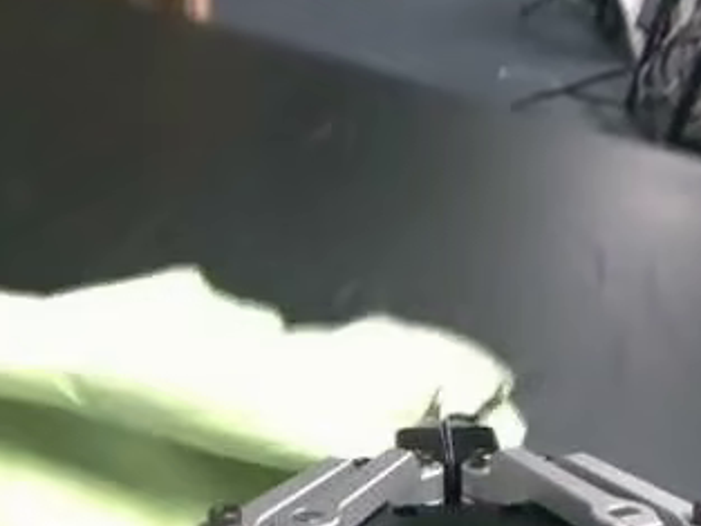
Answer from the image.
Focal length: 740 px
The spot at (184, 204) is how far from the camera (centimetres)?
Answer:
roughly 40.4 centimeters
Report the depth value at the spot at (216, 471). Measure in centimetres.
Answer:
roughly 27.8 centimeters
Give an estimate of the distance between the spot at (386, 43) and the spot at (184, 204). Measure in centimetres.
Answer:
roughly 247.9 centimeters
